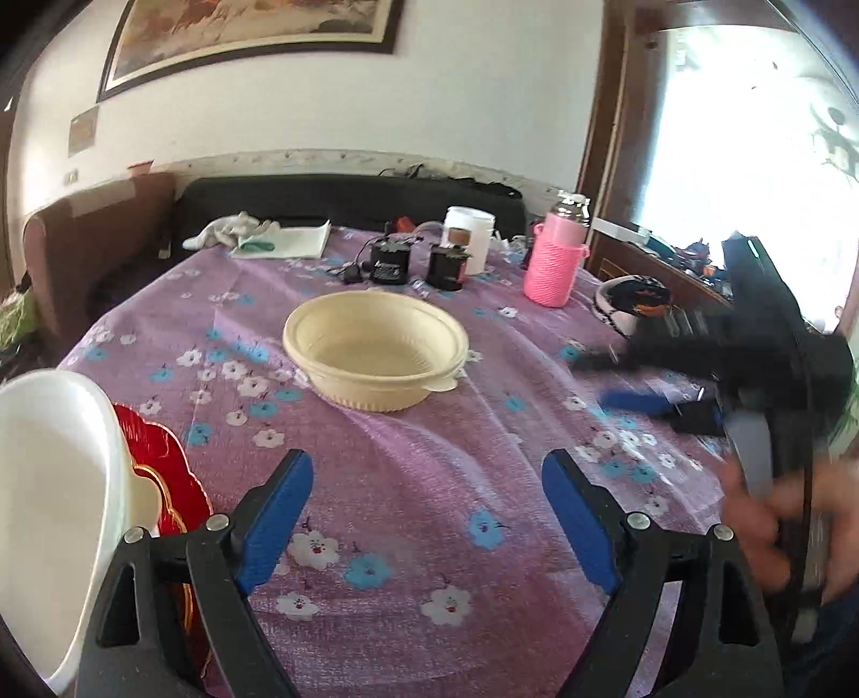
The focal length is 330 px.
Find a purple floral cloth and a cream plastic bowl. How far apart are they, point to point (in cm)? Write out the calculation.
Purple floral cloth: pixel (441, 483), depth ≈ 19.5 cm
Cream plastic bowl: pixel (372, 352), depth ≈ 30.7 cm
Difference across the image ≈ 10.3 cm
Depth difference = 30.7 − 19.5 = 11.2 cm
Distance = √(difference across the image² + depth difference²) = √(10.3² + 11.2²) = 15.2 cm
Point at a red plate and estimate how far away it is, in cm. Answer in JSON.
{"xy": [160, 473], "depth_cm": 12.2}
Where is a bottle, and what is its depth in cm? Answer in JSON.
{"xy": [555, 263], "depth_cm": 46.7}
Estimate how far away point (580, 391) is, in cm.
30.9
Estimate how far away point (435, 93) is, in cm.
131.9
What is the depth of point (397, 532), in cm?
16.6
